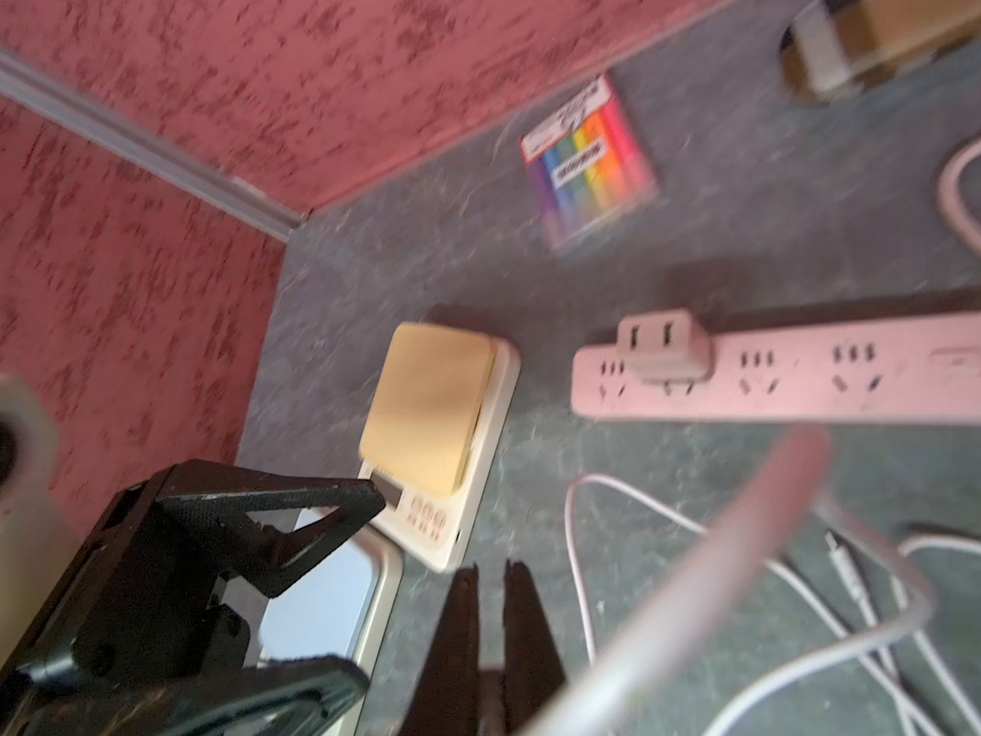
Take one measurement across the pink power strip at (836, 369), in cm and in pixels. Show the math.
Actual size ≈ 4.7 cm
Endpoints: (836, 324), (836, 422)
Size in pixels = 422 - 324 = 98 px
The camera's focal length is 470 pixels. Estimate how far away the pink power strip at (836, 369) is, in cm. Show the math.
Distance = focal length * actual size / size in pixels = 470 * 4.7 / 98 = 22.5 cm
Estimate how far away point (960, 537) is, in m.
0.210
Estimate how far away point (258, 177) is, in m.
0.707
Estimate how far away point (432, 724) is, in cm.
5.9
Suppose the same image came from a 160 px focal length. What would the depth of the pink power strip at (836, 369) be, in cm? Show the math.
Distance = focal length * actual size / size in pixels = 160 * 4.7 / 98 = 7.7 cm
